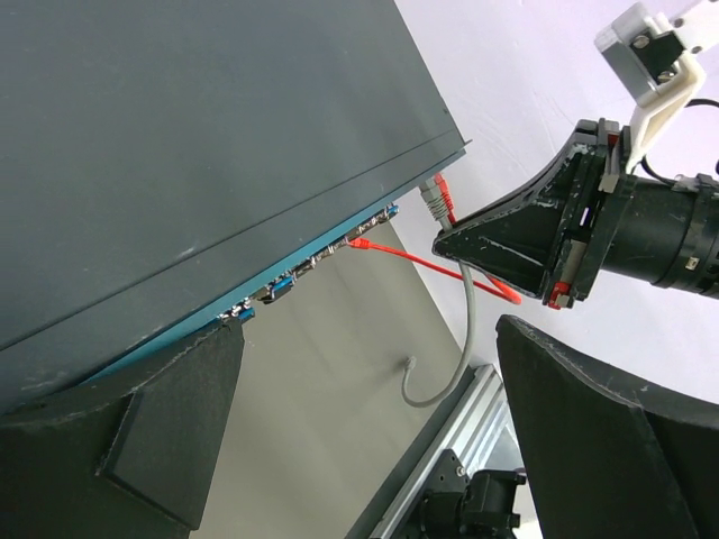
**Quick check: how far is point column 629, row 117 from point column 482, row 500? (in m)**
0.509

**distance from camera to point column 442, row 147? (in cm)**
31.0

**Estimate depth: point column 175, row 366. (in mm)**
100

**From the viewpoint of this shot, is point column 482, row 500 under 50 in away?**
Yes.

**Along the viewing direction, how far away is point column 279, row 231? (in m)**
0.170

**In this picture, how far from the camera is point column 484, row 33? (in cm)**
61.6

